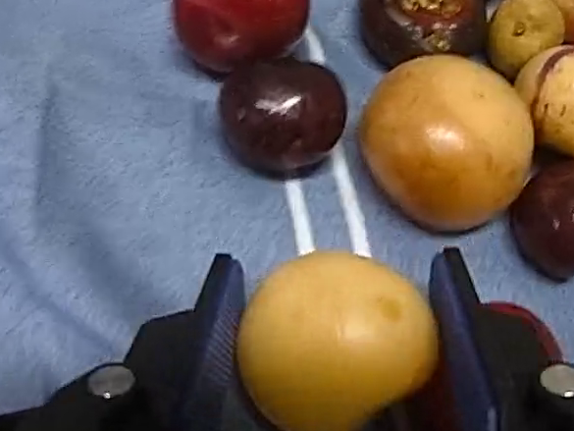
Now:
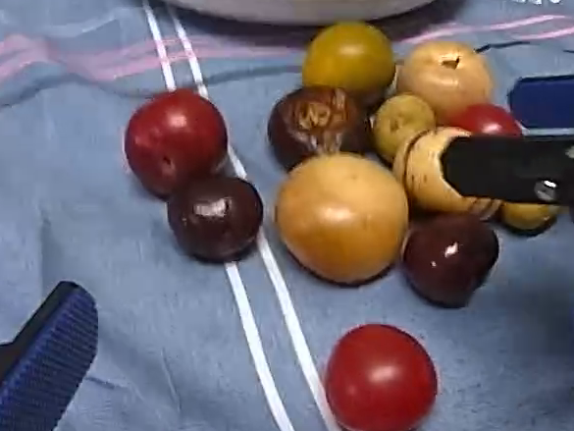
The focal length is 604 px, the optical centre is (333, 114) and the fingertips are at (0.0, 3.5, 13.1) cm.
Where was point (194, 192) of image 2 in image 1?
[259, 79]
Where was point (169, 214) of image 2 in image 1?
[220, 103]
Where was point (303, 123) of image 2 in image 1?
[408, 4]
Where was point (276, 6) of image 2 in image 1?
out of view
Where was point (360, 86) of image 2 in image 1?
out of view
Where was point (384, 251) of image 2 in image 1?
[497, 198]
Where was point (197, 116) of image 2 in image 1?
out of view
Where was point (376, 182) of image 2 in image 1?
[503, 105]
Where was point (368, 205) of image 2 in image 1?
[493, 135]
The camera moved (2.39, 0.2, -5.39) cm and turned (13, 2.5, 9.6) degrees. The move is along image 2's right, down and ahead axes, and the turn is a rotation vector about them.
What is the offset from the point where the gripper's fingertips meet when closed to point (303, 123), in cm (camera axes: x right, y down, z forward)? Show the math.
Same point in image 1: (408, 4)
Lens distortion: small
Without the rotation = (408, 4) rotated by (-13, -2.5, -9.6) degrees = (373, 133)
Shift in x = 373 - 303 = 70 px
Pixels from centre = 373 - 333 = 40 px
Depth = (focal length × move right - pixels from centre × move ahead) / shift = (604 × 2.39 - 40 × (-5.39)) / 70 = (1443.56 - (-215.6)) / 70 = 1659.16 / 70 = 23.7 cm
Right of the camera = (x - centre x) × depth / focal length = (303 - 333) × 23.7 / 604 = -1.2 cm
Down from the camera = (y - centre y) × depth / focal length = (123 - 114) × 23.7 / 604 = 0.4 cm
Offset = (right, down, depth) - fingertips = (-1.2, 0.4, 23.7) - (0.0, 3.5, 13.1) = (-1.2, -3.1, 10.6) cm
Between the fingers? no
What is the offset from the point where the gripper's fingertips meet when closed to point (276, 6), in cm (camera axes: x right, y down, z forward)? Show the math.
Same point in image 1: out of view, so can't triangulate
Estimated depth ≈ 29.2 cm
Right of the camera = (x - centre x) × depth / focal length = (276 - 333) × 29.2 / 604 = -2.8 cm
Down from the camera = (y - centre y) × depth / focal length = (6 - 114) × 29.2 / 604 = -5.2 cm
Offset = (right, down, depth) - fingertips = (-2.8, -5.2, 29.2) - (0.0, 3.5, 13.1) = (-2.8, -8.7, 16.1) cm
Between the fingers? no
